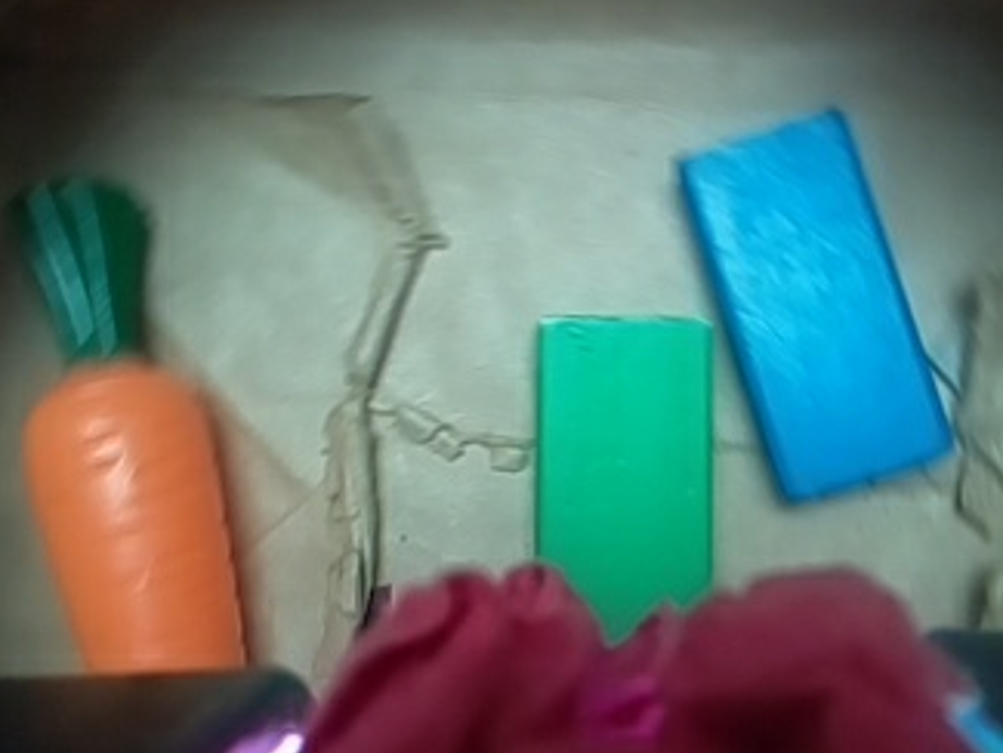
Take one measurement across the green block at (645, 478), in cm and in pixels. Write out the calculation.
Physical span ≈ 2.9 cm
Edges: (535, 478), (711, 478)
Apparent span = 711 - 535 = 176 px
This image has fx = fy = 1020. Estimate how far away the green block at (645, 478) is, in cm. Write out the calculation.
Depth = focal length × physical span / apparent span = 1020 × 2.9 / 176 = 16.8 cm
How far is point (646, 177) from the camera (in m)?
0.185
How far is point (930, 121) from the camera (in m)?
0.182
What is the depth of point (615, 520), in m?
0.167
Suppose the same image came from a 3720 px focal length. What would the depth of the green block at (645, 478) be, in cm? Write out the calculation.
Depth = focal length × physical span / apparent span = 3720 × 2.9 / 176 = 61.3 cm
